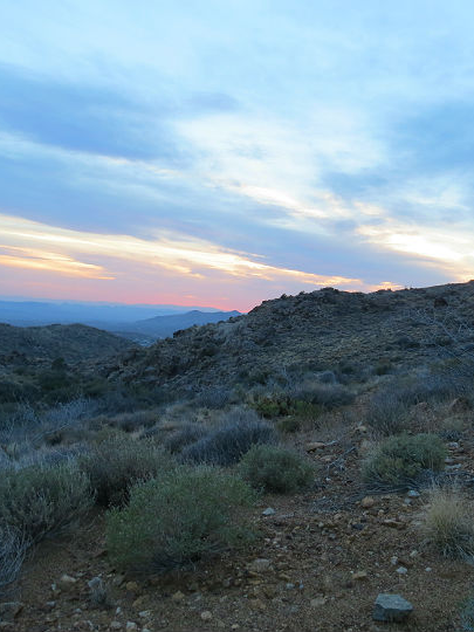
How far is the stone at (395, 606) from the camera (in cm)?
280.5
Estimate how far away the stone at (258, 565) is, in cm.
352.1
